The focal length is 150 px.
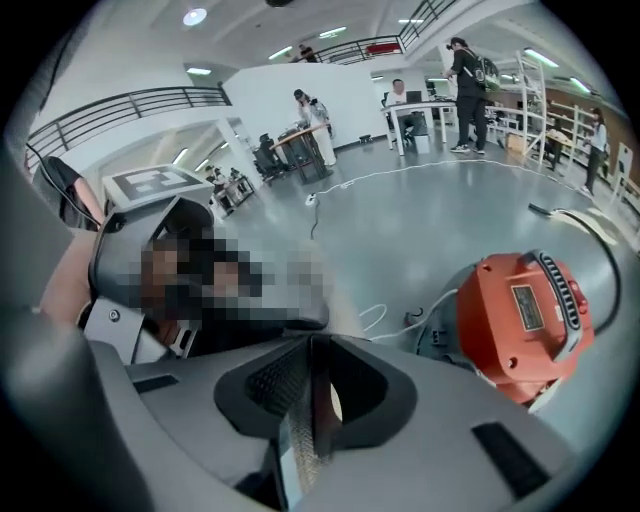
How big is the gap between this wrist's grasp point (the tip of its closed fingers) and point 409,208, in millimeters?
1146

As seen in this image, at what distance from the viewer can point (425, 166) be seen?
1356mm

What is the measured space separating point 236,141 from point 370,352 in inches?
196.36

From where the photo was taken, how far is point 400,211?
966 mm

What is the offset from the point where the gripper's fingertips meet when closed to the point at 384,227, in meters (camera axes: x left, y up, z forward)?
(-0.416, 0.273, 0.803)

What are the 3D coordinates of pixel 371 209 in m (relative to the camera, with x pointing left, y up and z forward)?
(-0.398, 0.408, 1.108)

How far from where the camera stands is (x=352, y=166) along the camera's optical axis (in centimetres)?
210.7

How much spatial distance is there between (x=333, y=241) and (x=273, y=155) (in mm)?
3385

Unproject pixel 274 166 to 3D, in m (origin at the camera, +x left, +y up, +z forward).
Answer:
(1.117, 2.348, 3.282)

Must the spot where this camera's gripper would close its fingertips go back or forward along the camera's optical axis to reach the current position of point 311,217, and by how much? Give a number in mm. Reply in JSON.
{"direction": "forward", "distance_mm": 1268}

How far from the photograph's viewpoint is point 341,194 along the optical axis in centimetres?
149.3

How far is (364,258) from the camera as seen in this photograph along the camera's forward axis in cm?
79.6

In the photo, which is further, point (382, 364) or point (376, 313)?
point (376, 313)

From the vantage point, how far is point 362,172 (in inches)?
69.99

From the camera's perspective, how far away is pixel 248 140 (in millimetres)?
3195

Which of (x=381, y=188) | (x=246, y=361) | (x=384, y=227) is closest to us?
(x=246, y=361)

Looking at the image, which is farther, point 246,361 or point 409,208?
point 409,208

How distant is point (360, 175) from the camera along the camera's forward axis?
5.619ft

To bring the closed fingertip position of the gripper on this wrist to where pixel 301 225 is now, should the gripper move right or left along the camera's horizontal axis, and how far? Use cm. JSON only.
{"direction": "left", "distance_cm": 16.0}

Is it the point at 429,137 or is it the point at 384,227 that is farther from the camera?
the point at 429,137

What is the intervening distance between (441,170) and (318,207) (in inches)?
54.27

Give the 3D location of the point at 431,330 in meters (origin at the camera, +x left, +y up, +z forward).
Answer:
(-0.186, -0.114, 0.208)

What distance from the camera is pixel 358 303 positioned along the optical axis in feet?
2.077

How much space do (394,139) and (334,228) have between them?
281.2cm

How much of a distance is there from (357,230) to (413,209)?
0.433m

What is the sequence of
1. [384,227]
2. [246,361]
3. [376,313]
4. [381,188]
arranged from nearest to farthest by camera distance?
1. [246,361]
2. [376,313]
3. [384,227]
4. [381,188]

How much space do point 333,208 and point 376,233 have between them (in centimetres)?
58.8
